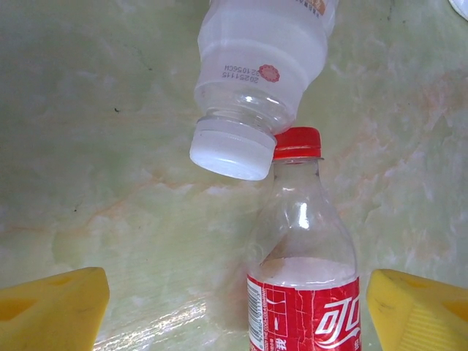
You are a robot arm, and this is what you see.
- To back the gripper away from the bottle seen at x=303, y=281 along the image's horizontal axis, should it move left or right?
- left
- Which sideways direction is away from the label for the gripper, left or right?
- left
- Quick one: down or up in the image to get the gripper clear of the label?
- up
